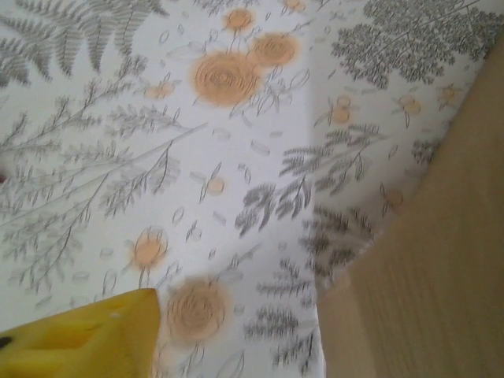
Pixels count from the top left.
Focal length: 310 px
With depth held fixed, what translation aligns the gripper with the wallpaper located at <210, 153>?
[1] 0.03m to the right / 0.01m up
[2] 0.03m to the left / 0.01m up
2
